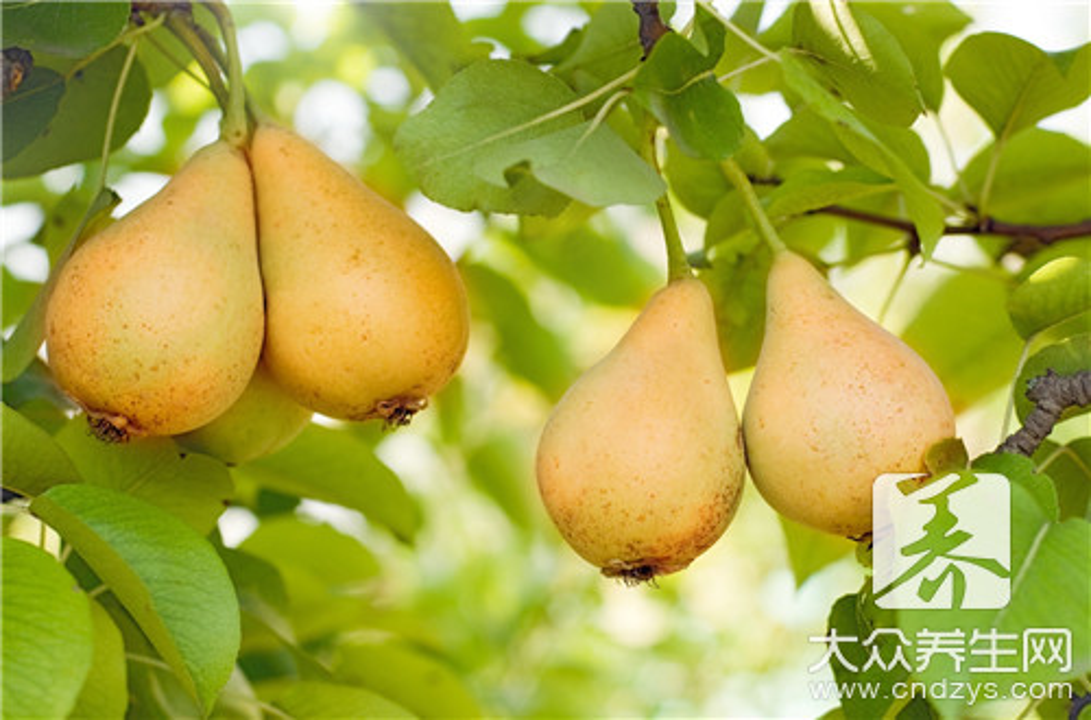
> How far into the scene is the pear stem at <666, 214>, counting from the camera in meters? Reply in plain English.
Roughly 0.658m from the viewpoint.
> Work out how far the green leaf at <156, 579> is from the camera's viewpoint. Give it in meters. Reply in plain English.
The depth is 0.597m.
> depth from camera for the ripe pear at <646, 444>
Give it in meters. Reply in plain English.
Looks like 0.597m.
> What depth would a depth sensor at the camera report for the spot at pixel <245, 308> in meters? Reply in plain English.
Around 0.629m.
